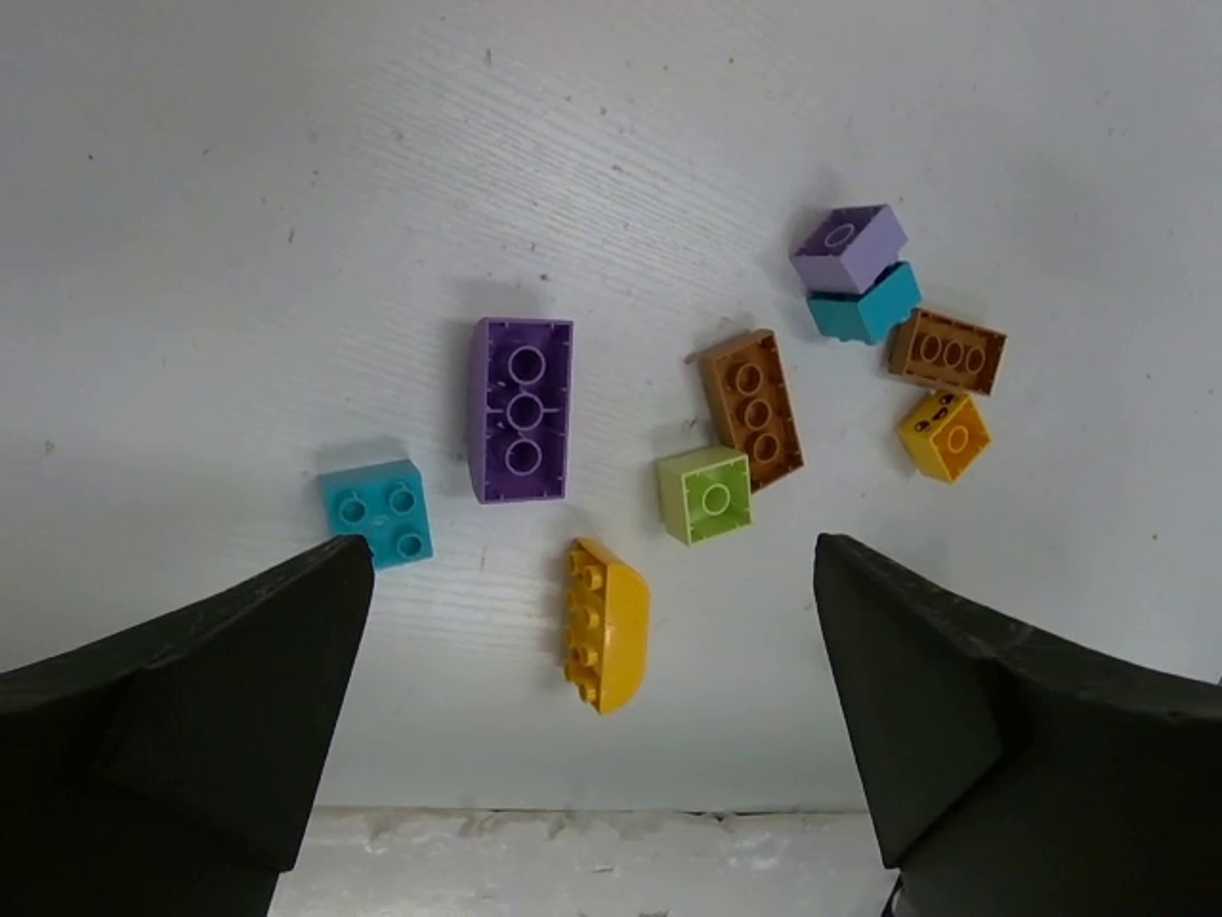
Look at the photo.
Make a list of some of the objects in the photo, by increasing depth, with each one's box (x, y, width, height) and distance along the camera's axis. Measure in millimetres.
1. blue toy brick: [319, 458, 114, 111], 248 mm
2. purple toy brick: [468, 319, 105, 183], 262 mm
3. yellow toy brick: [565, 539, 84, 175], 281 mm
4. purple toy brick: [790, 204, 117, 90], 292 mm
5. lime green toy brick: [657, 447, 95, 99], 300 mm
6. blue toy brick: [808, 262, 114, 84], 304 mm
7. brown toy brick: [699, 331, 105, 160], 314 mm
8. brown toy brick: [890, 309, 116, 86], 351 mm
9. yellow toy brick: [899, 392, 92, 91], 357 mm

